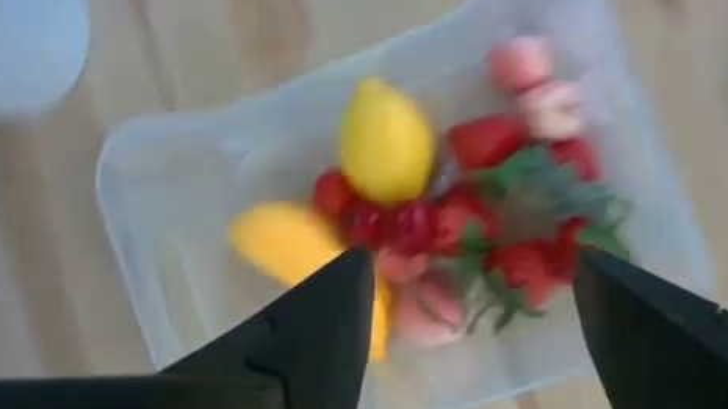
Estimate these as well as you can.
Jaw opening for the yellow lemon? 0.041 meters.
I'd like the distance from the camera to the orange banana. 0.229 meters.
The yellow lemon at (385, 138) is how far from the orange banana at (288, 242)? 0.065 meters.
